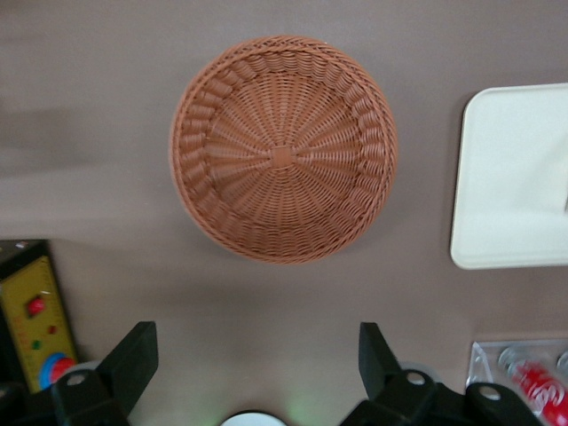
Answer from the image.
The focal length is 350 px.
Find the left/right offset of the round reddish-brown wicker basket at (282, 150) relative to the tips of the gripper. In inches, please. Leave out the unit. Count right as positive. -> 0.3
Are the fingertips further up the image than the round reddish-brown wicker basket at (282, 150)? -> no
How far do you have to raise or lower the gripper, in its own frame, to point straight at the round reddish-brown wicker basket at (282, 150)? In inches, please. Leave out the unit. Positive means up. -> 3.6
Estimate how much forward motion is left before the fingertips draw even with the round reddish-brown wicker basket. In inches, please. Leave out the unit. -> 13.3
